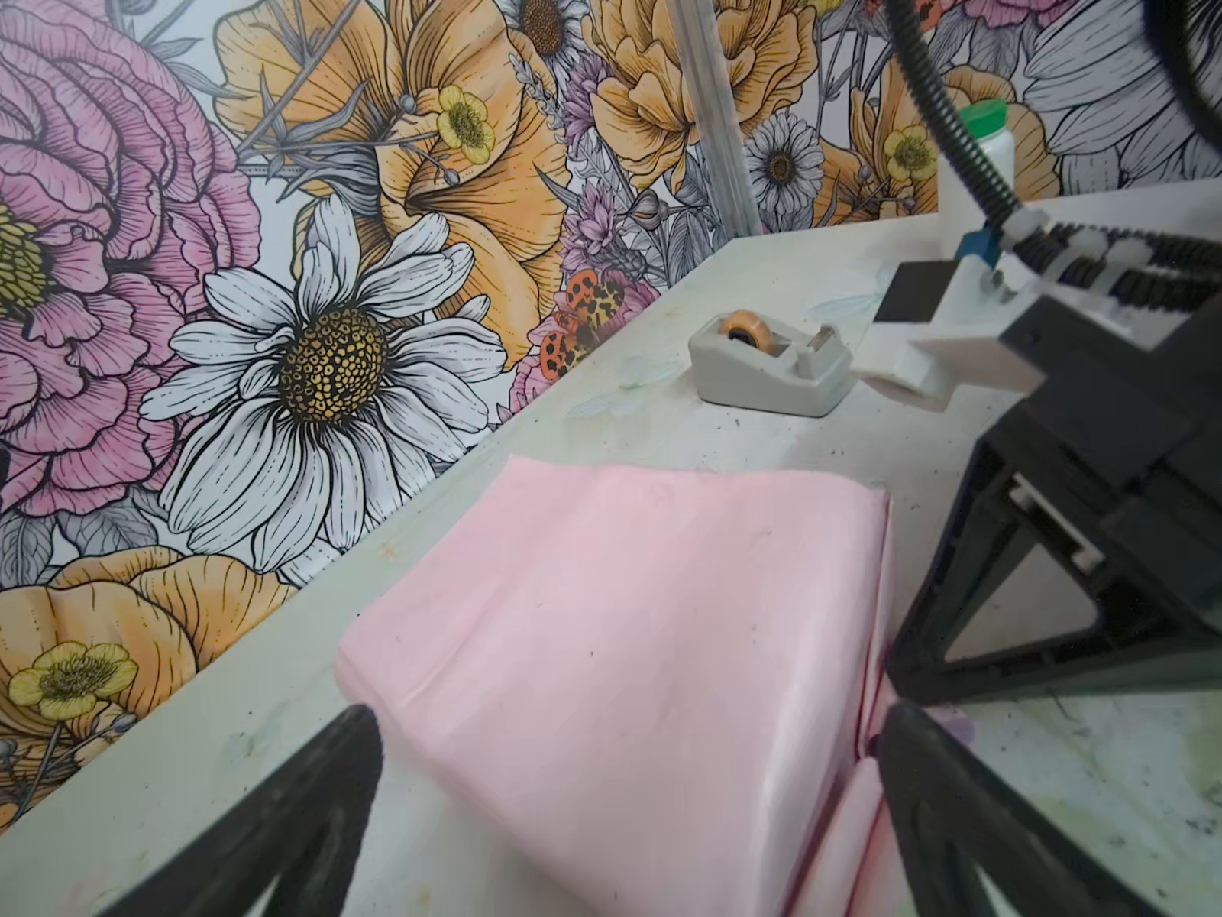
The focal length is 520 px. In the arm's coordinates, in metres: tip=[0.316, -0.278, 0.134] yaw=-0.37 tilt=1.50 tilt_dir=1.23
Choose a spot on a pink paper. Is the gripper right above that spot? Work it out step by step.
Pink paper: pixel (612, 660)
Where the gripper would land: (708, 862)
Error right in the image ≈ -0.025 m
Error up in the image ≈ 0.057 m
Image right, in the arm's axes = (cos(yaw), sin(yaw)) = (cos(-0.37), sin(-0.37)) = (0.932, -0.362)
Image up, in the arm's axes = (-sin(yaw), cos(yaw)) = (0.362, 0.932)
Move = error right × image right + error up × image up = -0.025 × (0.932, -0.362) + 0.057 × (0.362, 0.932) = (-0.003, 0.062) m
New position = tip + move = (0.316, -0.278) + (-0.003, 0.062) = (0.313, -0.216) m
Length of the move = √((-0.003)² + 0.062²) = 0.062 m
Lined up (within 0.02 m)? 0.062 ≥ 0.02, so no
